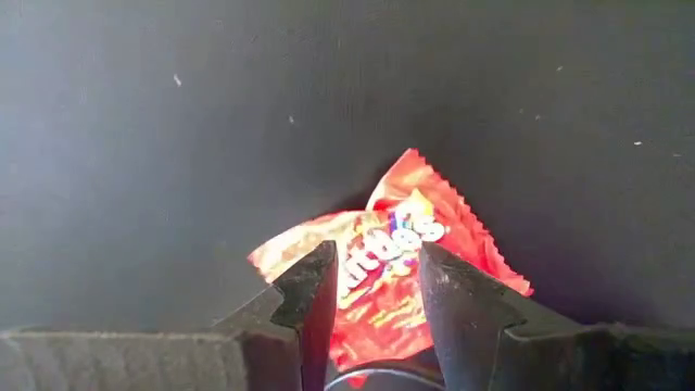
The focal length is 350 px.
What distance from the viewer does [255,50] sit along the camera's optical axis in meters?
0.109

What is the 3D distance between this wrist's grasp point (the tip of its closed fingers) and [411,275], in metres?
0.024

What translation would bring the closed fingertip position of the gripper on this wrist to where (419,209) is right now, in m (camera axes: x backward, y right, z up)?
(-0.012, 0.014, 0.015)

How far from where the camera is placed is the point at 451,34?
10.8cm

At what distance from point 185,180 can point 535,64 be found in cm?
12.5

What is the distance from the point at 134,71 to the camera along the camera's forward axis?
11.0 cm

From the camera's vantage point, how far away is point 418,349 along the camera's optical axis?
0.476 ft

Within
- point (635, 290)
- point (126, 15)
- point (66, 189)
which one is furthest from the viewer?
point (635, 290)

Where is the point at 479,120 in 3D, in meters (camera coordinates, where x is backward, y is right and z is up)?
(-0.119, 0.044, 0.027)

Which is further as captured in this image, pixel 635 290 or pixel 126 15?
pixel 635 290

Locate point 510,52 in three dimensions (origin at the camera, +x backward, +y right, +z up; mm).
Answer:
(-110, 51, 46)

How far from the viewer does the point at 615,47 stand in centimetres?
11.0

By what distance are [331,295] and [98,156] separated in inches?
3.87

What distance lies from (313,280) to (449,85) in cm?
7.8

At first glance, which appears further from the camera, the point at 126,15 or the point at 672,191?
the point at 672,191

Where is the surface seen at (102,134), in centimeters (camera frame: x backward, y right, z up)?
(-11.8, -8.4, 2.2)

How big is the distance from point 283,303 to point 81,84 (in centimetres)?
10.4

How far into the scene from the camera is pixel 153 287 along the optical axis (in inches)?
5.68

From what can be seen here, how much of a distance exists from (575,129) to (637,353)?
105mm

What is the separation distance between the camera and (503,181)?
128mm

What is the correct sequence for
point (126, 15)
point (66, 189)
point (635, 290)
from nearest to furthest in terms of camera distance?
point (126, 15) → point (66, 189) → point (635, 290)

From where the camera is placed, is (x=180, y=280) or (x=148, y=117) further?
(x=180, y=280)

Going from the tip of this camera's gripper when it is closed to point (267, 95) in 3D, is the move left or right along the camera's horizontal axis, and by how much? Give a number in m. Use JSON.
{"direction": "left", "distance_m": 0.037}

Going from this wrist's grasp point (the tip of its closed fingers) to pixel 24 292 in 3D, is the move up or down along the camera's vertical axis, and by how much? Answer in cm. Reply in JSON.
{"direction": "down", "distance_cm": 2.0}

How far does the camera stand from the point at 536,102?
116mm

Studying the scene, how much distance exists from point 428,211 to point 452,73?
0.151ft

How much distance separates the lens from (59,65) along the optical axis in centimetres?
10.9
